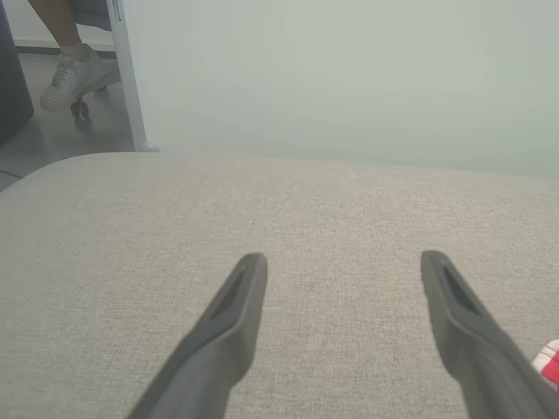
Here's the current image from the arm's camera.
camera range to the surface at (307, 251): 12.5 inches
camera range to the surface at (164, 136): 33.5 inches
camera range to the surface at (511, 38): 25.5 inches
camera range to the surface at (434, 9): 25.6 inches
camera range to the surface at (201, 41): 29.3 inches
